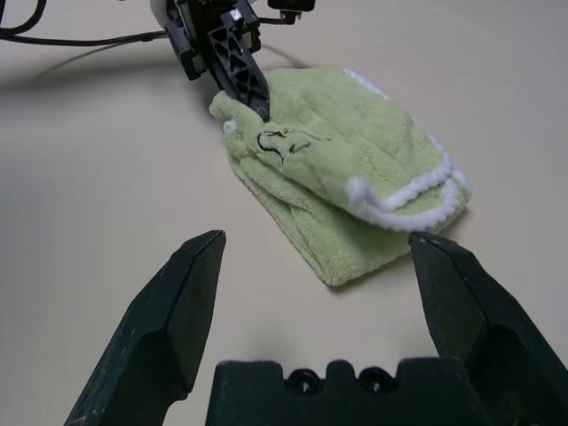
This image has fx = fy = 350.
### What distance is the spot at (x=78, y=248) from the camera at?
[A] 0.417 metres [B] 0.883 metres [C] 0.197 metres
C

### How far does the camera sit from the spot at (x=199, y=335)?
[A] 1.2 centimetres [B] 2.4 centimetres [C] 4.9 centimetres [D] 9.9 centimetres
D

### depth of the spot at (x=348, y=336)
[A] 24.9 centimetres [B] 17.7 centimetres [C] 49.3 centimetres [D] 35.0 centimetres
B

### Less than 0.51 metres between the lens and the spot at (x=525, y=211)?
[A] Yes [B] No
A

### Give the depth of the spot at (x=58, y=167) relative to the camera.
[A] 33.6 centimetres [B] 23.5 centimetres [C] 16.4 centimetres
B

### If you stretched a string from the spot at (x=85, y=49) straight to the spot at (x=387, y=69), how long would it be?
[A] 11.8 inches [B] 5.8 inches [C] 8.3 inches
A

